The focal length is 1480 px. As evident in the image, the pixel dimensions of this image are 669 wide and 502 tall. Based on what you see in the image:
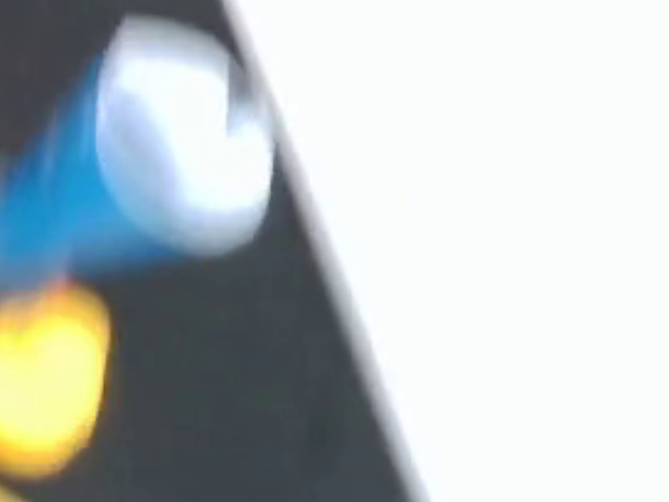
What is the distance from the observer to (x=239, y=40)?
614 millimetres

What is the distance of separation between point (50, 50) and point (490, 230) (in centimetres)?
19.4

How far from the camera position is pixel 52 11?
0.56m

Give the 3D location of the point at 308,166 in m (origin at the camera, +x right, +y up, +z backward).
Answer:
(-0.011, 0.035, -0.625)

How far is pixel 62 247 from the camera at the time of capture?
46.3 centimetres

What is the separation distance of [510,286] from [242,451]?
0.14 meters

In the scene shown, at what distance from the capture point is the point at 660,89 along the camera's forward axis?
611 mm

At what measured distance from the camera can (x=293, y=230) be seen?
60.7 centimetres

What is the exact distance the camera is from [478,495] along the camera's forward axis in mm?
633

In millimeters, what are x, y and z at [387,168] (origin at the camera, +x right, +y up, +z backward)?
(23, 36, -648)

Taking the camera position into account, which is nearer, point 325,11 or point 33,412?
point 33,412

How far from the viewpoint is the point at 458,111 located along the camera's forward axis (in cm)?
63.5

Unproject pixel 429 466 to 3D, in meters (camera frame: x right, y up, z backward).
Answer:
(0.039, -0.091, -0.621)

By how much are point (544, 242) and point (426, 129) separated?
7.0cm

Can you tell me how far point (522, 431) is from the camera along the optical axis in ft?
2.12

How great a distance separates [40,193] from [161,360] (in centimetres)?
11.9

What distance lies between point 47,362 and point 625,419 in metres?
0.25

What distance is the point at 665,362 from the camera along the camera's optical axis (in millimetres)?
619

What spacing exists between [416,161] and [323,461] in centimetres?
13.9
